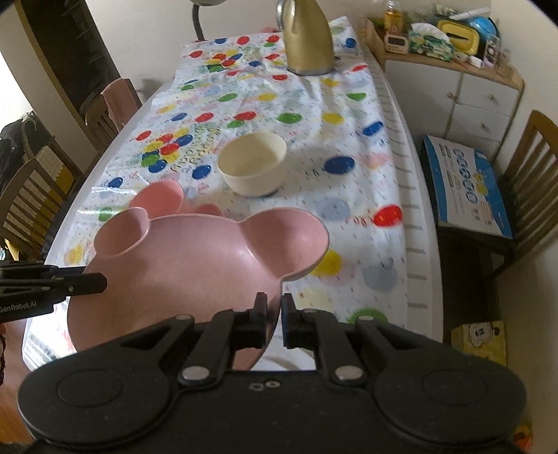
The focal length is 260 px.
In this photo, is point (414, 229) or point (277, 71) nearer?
point (414, 229)

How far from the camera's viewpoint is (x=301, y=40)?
538mm

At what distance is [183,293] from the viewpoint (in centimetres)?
18.8

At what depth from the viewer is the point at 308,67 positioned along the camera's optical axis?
60.1 centimetres

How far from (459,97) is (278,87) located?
0.663 metres

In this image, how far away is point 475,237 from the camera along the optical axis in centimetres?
60.6

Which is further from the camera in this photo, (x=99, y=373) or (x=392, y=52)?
(x=392, y=52)

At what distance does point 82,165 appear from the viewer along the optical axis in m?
1.795

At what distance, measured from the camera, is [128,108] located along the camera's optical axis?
1068 millimetres

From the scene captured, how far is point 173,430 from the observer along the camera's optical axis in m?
0.037

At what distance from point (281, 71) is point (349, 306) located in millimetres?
653

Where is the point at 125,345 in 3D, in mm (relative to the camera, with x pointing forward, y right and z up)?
(67, -47, -34)

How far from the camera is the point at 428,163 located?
760 mm

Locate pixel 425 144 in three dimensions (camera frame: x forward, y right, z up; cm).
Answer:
(79.4, 55.8, 34.4)

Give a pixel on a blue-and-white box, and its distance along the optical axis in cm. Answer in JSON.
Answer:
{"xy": [467, 184], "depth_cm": 68.4}

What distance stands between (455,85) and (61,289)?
1.081m

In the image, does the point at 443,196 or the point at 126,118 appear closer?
the point at 443,196

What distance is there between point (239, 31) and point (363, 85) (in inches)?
28.33
